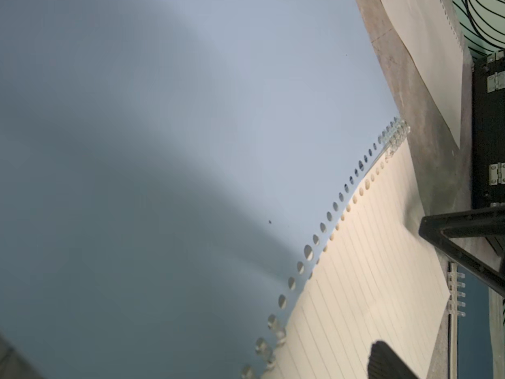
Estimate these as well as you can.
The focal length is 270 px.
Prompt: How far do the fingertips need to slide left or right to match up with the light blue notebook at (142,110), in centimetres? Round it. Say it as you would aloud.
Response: left by four centimetres

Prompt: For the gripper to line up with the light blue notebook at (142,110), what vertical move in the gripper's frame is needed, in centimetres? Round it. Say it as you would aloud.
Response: up by seven centimetres

